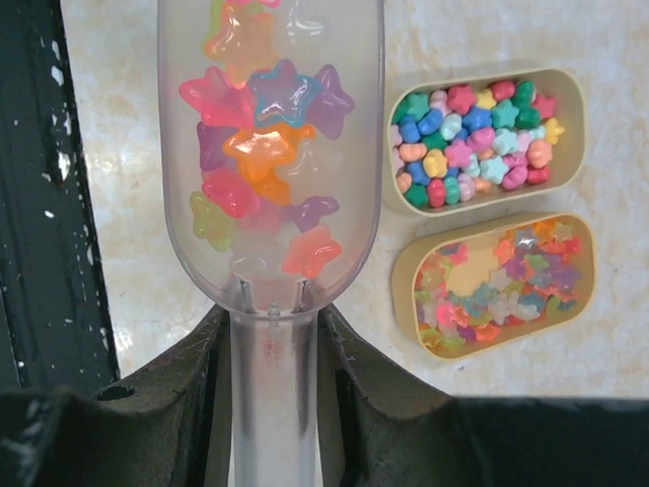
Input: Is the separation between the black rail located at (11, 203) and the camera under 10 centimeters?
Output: No
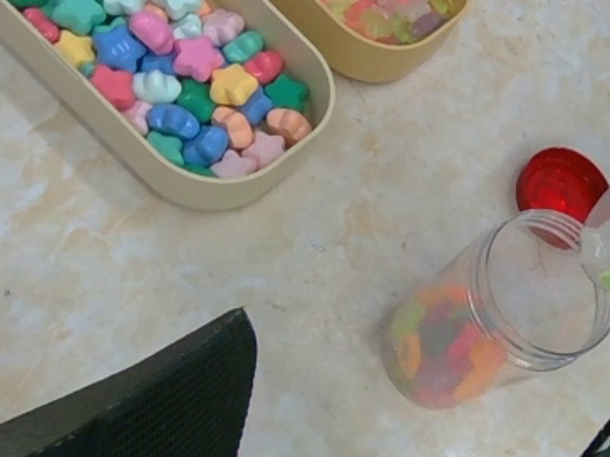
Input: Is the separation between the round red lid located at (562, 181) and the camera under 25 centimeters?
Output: No
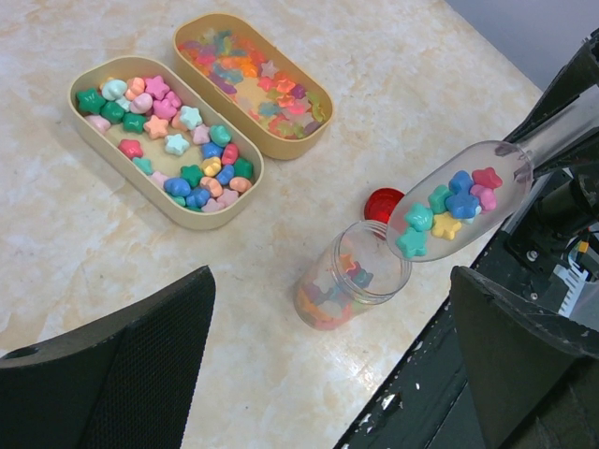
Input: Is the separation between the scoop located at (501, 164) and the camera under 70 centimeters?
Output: Yes
